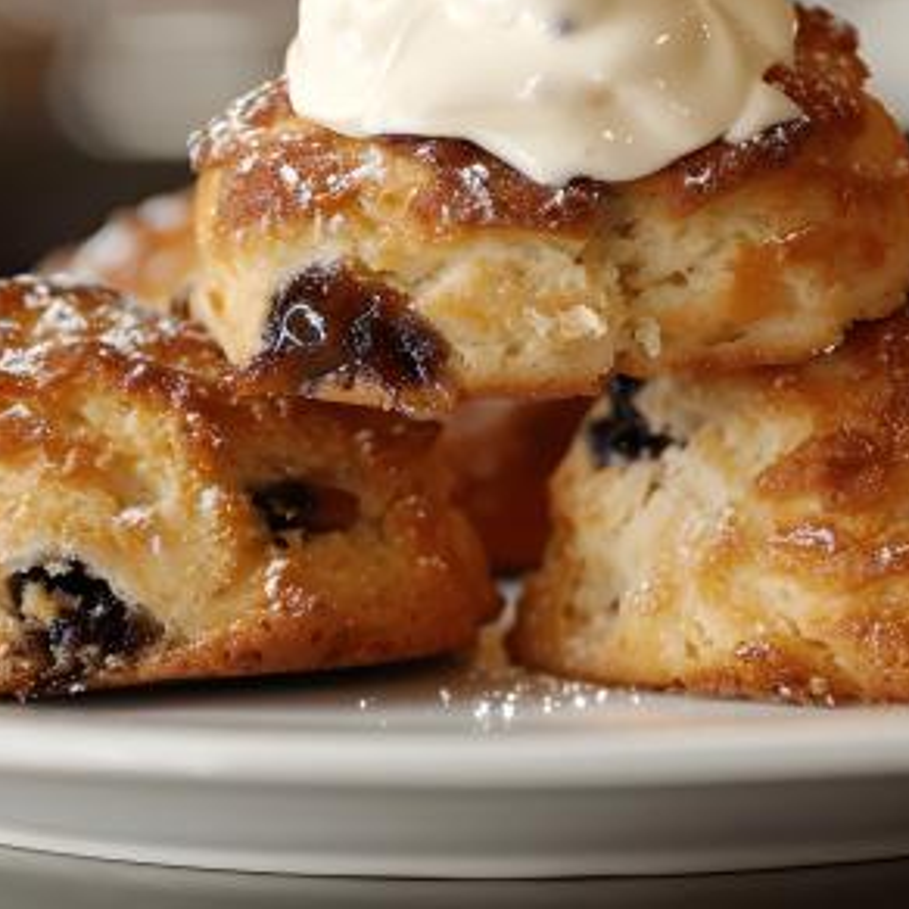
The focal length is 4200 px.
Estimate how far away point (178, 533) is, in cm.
40.7
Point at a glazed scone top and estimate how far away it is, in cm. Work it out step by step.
Position in the image: (496, 188)
Edges: (197, 169), (863, 119)
Size in the image = sqrt((863 - 197)^2 + (169 - 119)^2) = 668 px
Actual size: about 6.4 cm
Distance = focal length * actual size / size in the image = 4200 * 6.4 / 668 = 40.2 cm
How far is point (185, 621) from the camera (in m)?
0.40
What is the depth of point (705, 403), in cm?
41.8
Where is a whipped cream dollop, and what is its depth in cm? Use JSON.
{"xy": [536, 23], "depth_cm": 40.0}
